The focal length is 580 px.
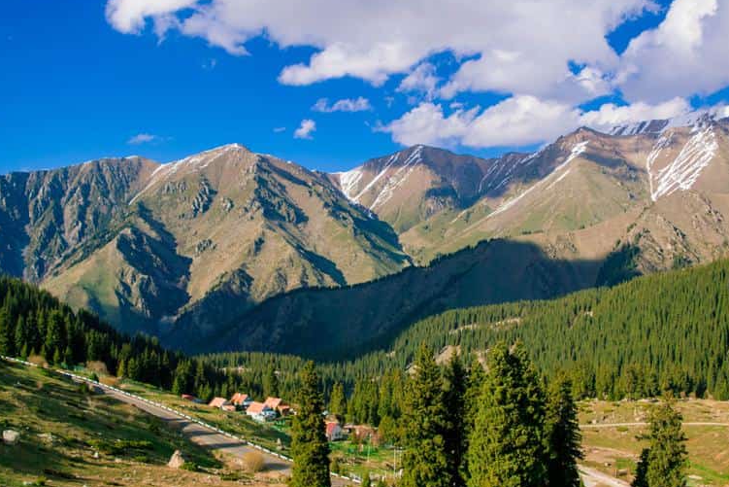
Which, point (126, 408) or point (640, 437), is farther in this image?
point (126, 408)

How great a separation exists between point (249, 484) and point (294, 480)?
4.30 m

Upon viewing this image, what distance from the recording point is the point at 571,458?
4708 cm

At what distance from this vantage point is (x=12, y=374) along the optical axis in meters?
72.1

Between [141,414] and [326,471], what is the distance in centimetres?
3563

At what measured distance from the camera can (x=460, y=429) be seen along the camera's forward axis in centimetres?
4764

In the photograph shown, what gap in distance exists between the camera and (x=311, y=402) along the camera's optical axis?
55461 millimetres

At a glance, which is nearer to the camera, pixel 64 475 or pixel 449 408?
pixel 64 475

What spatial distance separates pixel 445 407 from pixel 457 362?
18.9ft

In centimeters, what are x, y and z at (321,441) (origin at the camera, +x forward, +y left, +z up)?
(5487, 404, -1890)

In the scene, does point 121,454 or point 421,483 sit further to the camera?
point 121,454

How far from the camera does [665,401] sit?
149 ft

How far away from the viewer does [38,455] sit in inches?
1713

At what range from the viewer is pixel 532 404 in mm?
43142

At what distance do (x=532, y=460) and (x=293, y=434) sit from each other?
24312 millimetres

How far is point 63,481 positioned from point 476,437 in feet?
94.0

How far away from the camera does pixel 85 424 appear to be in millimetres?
60287

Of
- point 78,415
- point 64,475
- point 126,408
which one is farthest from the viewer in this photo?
point 126,408

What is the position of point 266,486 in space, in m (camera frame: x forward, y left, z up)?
(52.81, 8.96, -22.31)

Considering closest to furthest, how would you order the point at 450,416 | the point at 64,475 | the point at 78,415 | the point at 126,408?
the point at 64,475 < the point at 450,416 < the point at 78,415 < the point at 126,408

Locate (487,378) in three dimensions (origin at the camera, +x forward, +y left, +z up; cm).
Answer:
(4399, -936, -1032)

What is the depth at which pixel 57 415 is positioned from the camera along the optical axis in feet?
194

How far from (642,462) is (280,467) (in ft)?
139
